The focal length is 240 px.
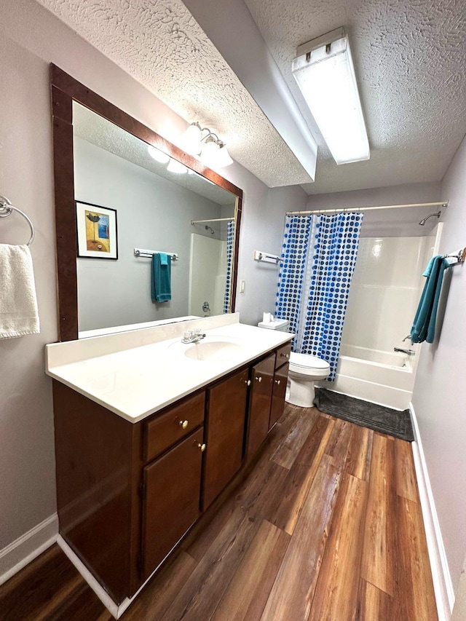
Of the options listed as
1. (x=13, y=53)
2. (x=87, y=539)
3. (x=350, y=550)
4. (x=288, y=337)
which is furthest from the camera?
(x=288, y=337)

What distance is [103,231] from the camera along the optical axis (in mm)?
1174

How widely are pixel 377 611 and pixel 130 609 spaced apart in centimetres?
96

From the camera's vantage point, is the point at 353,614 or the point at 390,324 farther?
the point at 390,324

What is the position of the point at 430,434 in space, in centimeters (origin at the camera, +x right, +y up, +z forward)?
(129, -81, 156)

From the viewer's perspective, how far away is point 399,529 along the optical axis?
50.3 inches

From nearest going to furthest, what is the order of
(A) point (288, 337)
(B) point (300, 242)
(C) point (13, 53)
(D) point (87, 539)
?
1. (C) point (13, 53)
2. (D) point (87, 539)
3. (A) point (288, 337)
4. (B) point (300, 242)

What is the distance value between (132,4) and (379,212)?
300 cm

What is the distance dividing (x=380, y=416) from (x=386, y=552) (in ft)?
4.41

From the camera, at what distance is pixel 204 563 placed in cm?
106

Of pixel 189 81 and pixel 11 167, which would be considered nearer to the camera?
pixel 11 167

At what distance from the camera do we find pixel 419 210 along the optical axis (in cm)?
269

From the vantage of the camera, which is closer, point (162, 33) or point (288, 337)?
point (162, 33)

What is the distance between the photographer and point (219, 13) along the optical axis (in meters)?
0.92

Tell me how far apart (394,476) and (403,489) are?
0.10 metres

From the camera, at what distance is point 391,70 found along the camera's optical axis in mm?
1252

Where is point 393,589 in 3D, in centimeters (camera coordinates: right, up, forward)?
(68, -118, 102)

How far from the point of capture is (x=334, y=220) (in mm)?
2574

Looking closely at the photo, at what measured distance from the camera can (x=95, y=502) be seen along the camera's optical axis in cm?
91

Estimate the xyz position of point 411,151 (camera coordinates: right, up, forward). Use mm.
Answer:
(1504, 1341, 2020)

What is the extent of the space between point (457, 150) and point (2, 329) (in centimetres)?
312

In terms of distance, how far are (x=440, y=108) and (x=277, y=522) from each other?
2612mm

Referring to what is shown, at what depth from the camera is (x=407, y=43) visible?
1104mm
